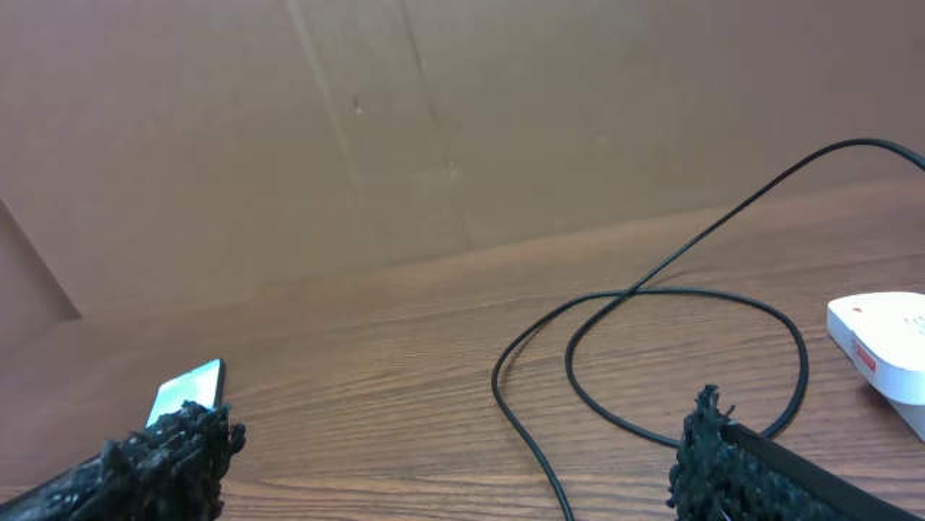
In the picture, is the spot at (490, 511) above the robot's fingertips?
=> no
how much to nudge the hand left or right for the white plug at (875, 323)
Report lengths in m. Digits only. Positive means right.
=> 0.258
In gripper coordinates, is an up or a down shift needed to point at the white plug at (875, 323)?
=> down
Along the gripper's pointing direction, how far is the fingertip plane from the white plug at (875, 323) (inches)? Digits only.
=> 6.9
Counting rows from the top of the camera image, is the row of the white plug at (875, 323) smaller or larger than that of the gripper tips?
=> smaller
